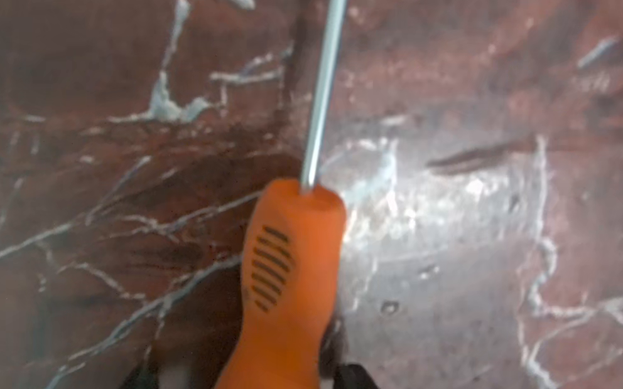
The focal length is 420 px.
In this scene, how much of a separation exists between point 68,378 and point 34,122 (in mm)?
56

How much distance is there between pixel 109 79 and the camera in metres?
0.07

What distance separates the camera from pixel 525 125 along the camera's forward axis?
0.09 meters

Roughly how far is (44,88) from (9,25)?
11 mm

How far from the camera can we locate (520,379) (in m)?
0.12

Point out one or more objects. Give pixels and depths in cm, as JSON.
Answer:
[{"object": "orange screwdriver", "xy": [273, 290], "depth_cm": 8.1}]

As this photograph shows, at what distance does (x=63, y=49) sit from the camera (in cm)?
6.4

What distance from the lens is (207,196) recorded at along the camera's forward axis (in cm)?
8.1

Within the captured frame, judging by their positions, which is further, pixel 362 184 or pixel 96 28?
pixel 362 184

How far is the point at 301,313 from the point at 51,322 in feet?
0.17

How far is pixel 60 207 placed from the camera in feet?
0.24

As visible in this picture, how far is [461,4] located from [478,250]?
5.0 cm

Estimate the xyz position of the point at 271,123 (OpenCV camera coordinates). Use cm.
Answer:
(-0.8, -1.3, 7.8)

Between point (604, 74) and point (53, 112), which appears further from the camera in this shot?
point (604, 74)

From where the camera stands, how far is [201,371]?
9.9 centimetres

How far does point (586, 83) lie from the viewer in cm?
9.1

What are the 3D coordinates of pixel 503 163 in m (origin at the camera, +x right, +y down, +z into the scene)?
(0.039, -0.007, 0.095)
